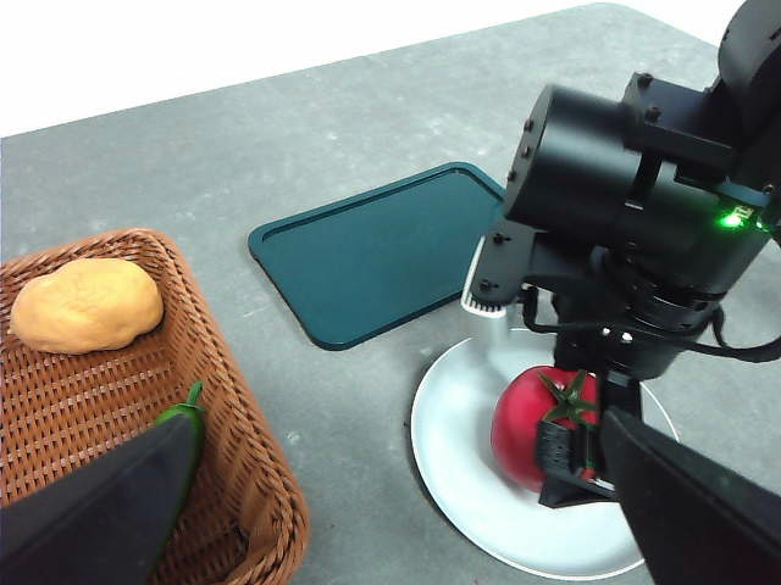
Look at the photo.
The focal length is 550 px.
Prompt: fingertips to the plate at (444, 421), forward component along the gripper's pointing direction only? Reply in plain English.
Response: About 237 mm along the axis.

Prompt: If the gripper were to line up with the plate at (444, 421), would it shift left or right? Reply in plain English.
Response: From what I can see, right.

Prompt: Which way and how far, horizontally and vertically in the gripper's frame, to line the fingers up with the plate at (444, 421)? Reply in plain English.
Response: Move 32 mm right and 156 mm down.

